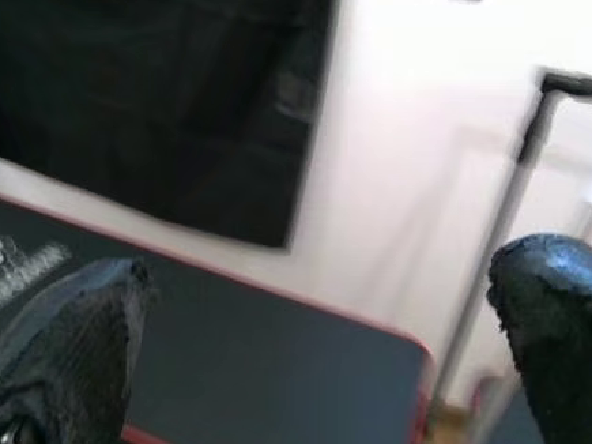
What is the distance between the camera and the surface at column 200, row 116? It's about 889 millimeters away.
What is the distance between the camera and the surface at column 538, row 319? It's about 87 millimeters away.
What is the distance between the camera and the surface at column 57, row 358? It's about 69 millimeters away.
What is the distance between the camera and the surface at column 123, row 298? It's about 91 millimeters away.
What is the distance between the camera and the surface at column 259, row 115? It's about 869 millimeters away.
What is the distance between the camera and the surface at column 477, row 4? It's about 793 millimeters away.
